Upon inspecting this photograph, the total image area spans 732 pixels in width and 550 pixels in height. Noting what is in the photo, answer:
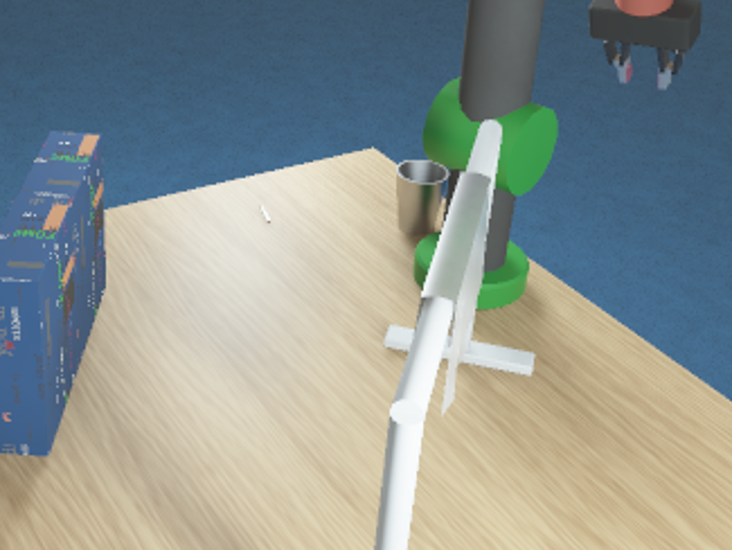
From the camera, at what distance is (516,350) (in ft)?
4.255

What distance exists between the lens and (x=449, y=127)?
4.266 feet

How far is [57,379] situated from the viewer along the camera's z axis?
43.89 inches

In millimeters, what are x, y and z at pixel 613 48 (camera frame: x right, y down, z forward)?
(336, -309, 1613)

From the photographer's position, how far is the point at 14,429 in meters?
1.085

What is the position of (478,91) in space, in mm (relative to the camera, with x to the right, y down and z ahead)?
(120, -197, 1265)

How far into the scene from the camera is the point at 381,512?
0.814m

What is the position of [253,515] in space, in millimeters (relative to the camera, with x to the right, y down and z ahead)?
(-101, 214, 1067)

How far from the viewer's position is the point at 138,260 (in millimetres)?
1407

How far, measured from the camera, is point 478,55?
4.081 ft

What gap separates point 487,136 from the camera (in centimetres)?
112.0

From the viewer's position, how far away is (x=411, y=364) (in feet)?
2.646
